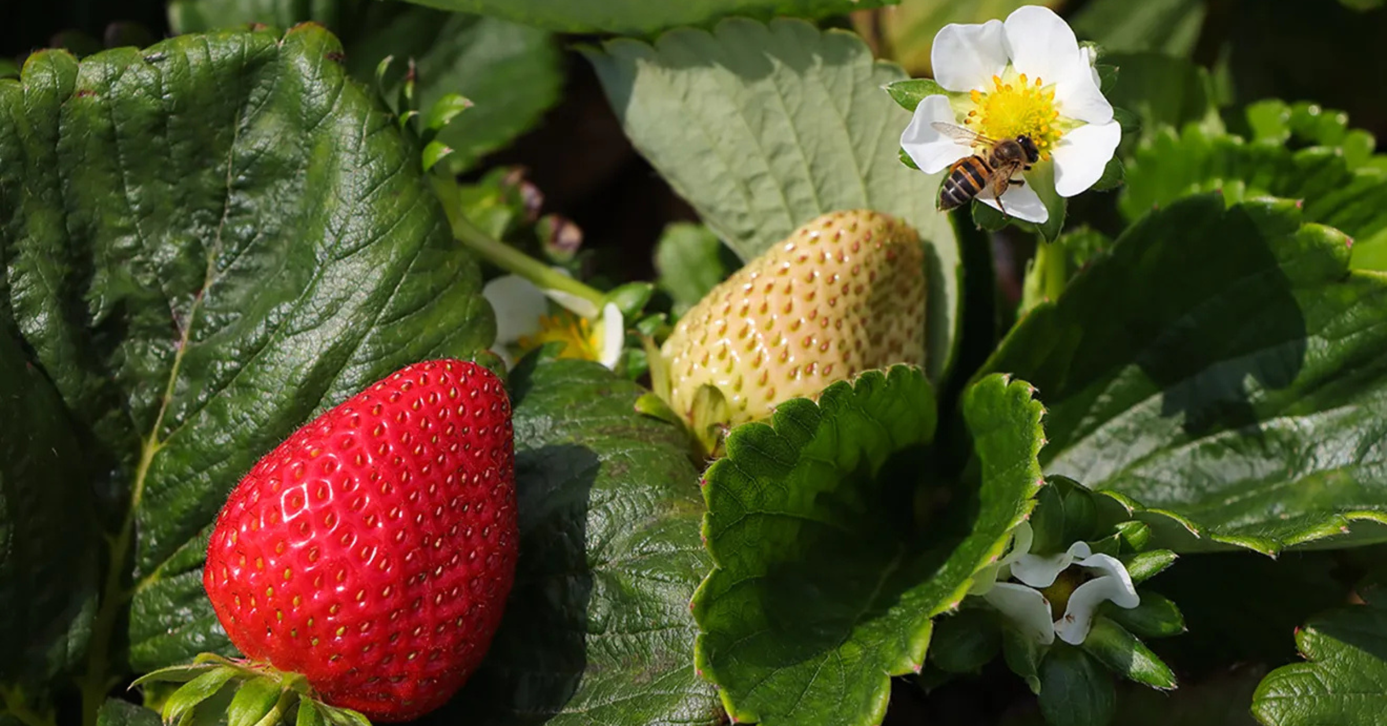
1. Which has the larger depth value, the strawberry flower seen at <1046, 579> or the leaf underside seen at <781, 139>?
Given the strawberry flower seen at <1046, 579> and the leaf underside seen at <781, 139>, the farther one from the lens is the leaf underside.
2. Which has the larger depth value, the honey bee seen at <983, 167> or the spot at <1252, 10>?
Given the honey bee seen at <983, 167> and the spot at <1252, 10>, the farther one from the lens is the spot at <1252, 10>.
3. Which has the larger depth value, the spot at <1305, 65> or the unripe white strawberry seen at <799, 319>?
Given the spot at <1305, 65> and the unripe white strawberry seen at <799, 319>, the farther one from the lens is the spot at <1305, 65>.
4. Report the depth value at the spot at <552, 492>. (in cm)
Relative to the camera, the spot at <552, 492> sits at a depth of 23.3 centimeters.
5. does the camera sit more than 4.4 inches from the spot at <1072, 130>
Yes.
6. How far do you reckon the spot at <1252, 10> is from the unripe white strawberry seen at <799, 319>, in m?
The straight-line distance between the spot at <1252, 10> and the unripe white strawberry seen at <799, 319> is 0.131 meters.
